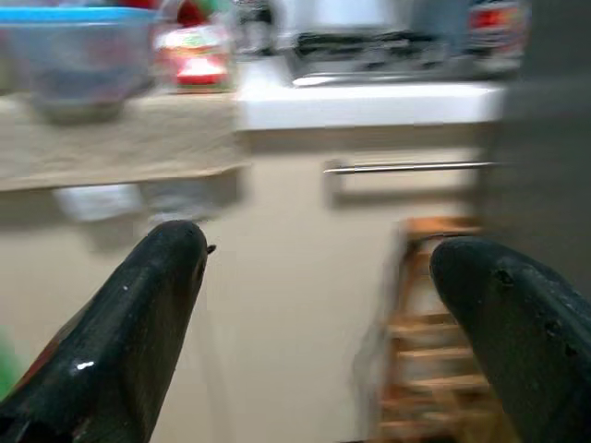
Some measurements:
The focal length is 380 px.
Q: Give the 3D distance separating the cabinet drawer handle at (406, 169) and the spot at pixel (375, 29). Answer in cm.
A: 56.6 cm.
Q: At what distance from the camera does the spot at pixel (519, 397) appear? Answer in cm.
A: 7.2 cm.
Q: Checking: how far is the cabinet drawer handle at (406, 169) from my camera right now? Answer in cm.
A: 45.1 cm.
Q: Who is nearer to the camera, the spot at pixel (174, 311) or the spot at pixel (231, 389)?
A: The spot at pixel (174, 311).
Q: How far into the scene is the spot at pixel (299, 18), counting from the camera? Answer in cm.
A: 83.8 cm.
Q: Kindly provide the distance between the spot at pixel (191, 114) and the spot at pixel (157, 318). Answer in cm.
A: 34.5 cm.
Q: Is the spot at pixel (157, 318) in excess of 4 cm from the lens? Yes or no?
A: Yes.
